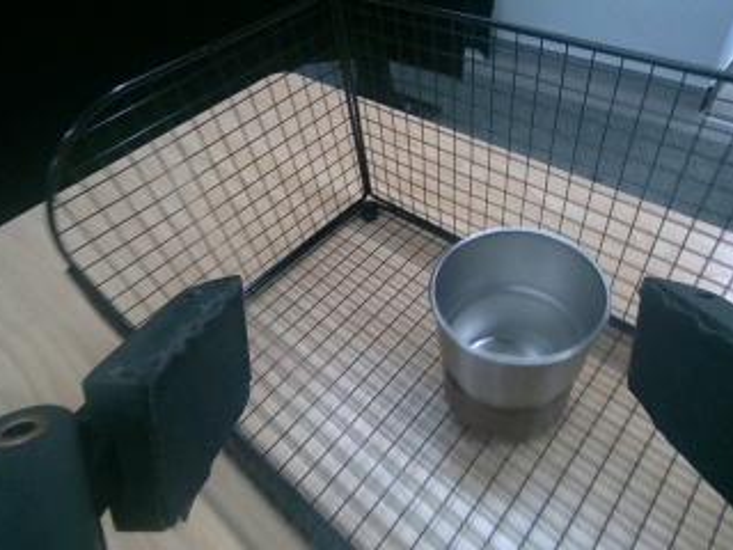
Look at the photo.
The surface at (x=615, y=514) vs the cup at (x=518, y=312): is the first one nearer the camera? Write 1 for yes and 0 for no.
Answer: 1
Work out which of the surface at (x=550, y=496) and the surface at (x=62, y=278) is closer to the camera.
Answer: Between the surface at (x=550, y=496) and the surface at (x=62, y=278), the one more in the foreground is the surface at (x=550, y=496).
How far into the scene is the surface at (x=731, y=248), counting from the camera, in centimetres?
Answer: The depth of the surface at (x=731, y=248) is 32.2 cm.
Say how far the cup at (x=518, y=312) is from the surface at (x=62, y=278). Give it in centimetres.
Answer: In the real scene, the cup at (x=518, y=312) and the surface at (x=62, y=278) are separated by 34.7 cm, point to point.
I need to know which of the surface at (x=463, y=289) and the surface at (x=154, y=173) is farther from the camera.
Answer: Between the surface at (x=463, y=289) and the surface at (x=154, y=173), the greater distance from the camera belongs to the surface at (x=154, y=173).
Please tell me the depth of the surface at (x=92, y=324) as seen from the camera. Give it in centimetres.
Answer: The depth of the surface at (x=92, y=324) is 36.5 cm.
